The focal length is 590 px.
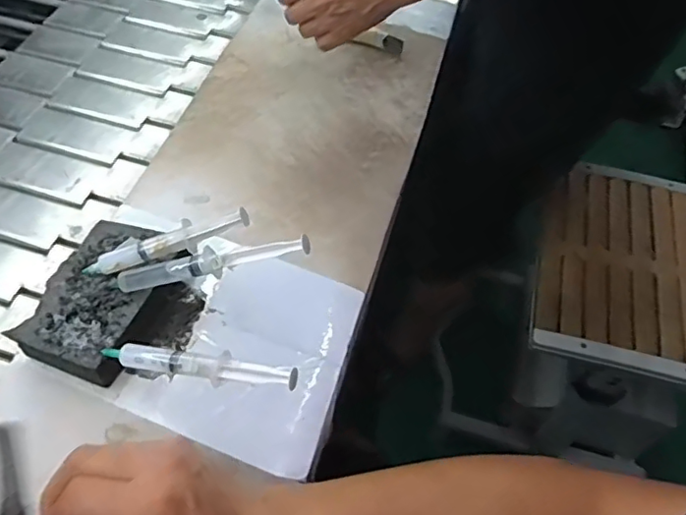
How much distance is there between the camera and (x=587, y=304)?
2.816 feet

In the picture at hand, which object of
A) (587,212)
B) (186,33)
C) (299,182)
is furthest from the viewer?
(587,212)

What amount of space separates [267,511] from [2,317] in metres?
0.343

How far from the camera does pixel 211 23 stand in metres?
0.836

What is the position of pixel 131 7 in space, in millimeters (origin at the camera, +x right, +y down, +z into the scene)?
(-305, -360, 846)

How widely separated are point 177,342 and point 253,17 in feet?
1.578

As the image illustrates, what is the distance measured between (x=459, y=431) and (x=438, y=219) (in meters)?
0.418

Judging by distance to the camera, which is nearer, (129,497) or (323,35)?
(129,497)

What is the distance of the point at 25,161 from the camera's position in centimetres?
66.4

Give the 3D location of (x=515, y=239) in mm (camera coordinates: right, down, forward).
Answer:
(264, -28, 902)

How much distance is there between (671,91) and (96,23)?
1.661 m

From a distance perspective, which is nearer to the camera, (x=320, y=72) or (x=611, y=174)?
(x=320, y=72)

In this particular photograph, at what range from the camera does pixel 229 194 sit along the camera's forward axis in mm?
577

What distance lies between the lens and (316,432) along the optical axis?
0.454m

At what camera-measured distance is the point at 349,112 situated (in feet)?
2.179

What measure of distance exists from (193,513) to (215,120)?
432 millimetres

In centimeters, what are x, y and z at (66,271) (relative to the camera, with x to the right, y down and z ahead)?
(-22.5, 1.2, 47.9)

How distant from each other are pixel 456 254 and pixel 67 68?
61.1 centimetres

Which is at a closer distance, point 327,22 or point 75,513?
point 75,513

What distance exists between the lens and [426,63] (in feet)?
2.405

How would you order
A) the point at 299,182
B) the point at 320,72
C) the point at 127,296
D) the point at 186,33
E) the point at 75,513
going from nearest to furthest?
the point at 75,513, the point at 127,296, the point at 299,182, the point at 320,72, the point at 186,33

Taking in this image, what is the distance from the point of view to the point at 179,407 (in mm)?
463

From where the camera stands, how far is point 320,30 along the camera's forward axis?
24.96 inches
